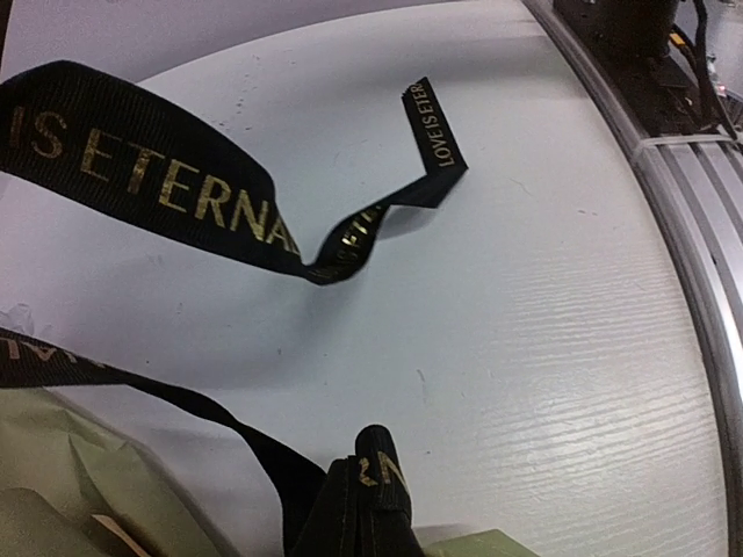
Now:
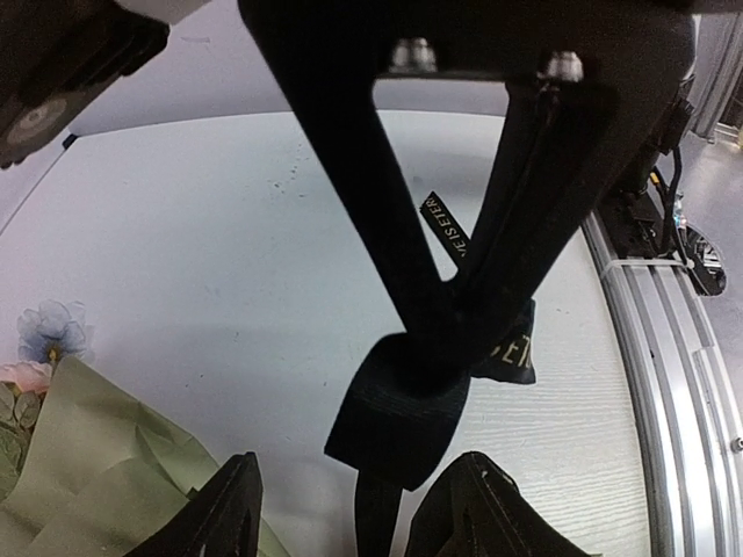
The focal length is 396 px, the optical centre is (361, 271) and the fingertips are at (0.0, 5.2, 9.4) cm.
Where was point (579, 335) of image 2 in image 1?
[615, 243]
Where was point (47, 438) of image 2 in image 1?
out of view
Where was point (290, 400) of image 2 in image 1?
[242, 376]
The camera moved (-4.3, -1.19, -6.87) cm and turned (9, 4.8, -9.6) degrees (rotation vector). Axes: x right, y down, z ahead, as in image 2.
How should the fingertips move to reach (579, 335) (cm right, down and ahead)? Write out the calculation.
Same point in image 1: (615, 243)
Lens distortion: significant, but it mostly cancels in the depth
With the camera's turn undone = (615, 243) rotated by (-9, -4.8, 9.6) degrees = (569, 343)
Parallax in x = 569 - 579 = -10 px
Pixels from centre = 569 - 361 = 208 px
Depth = (focal length * move right - pixels from centre * move ahead) / parallax = (396 * (-4.3) - 208 * (-6.87)) / (-10) = (-1702.8 - (-1428.96)) / (-10) = -273.84 / (-10) = 27.4 cm
Right of the camera ~ 17.0 cm
Down from the camera ~ 5.1 cm
From the fingertips = (right, down, depth) - fingertips = (17.0, 5.1, 27.4) - (0.0, 5.2, 9.4) = (17.0, -0.1, 18.0) cm
Between the fingers? no
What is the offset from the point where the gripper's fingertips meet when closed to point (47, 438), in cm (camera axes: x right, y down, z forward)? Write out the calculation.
Same point in image 1: out of view, so can't triangulate
Depth by eye ~ 16.2 cm
Right of the camera ~ -18.0 cm
Down from the camera ~ 9.5 cm
From the fingertips = (right, down, depth) - fingertips = (-18.0, 9.5, 16.2) - (0.0, 5.2, 9.4) = (-18.0, 4.3, 6.8) cm
Between the fingers? no
